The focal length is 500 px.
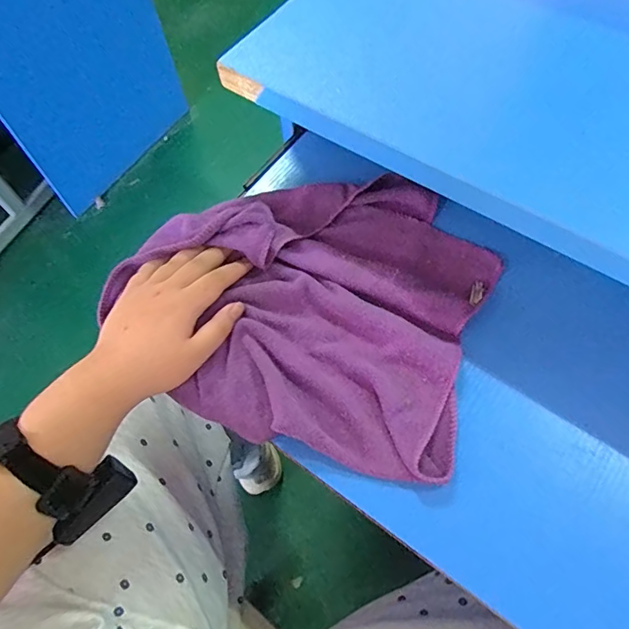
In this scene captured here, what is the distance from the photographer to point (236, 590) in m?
0.52

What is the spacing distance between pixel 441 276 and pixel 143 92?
4.374 ft

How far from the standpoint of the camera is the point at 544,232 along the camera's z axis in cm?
35.1

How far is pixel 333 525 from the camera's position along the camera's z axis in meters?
0.94

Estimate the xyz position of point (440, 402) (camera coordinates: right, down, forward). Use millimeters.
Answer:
(96, 67, 379)

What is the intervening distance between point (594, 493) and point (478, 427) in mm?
87

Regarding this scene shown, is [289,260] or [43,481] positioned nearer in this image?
[43,481]

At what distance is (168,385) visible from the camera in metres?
0.39

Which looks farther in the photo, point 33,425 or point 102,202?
point 102,202

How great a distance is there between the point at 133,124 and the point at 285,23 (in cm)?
128.9

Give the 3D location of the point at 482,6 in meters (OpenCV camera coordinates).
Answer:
(0.154, -0.283, 0.457)

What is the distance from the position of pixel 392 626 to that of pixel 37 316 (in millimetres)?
1245

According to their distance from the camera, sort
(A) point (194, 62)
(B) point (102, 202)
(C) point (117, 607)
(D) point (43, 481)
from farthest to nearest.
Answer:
(A) point (194, 62)
(B) point (102, 202)
(C) point (117, 607)
(D) point (43, 481)

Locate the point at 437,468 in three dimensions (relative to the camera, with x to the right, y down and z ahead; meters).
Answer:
(0.087, 0.109, 0.354)

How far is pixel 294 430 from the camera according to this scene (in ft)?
1.19

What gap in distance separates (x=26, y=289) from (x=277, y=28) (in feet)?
3.82

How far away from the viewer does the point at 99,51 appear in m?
1.33

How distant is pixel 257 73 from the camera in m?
0.41

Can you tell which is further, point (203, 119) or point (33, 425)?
point (203, 119)

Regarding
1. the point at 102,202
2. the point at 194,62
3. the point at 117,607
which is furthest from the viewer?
the point at 194,62

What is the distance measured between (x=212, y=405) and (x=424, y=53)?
1.148ft

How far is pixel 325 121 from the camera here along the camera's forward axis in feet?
1.26

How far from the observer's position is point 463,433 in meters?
0.37
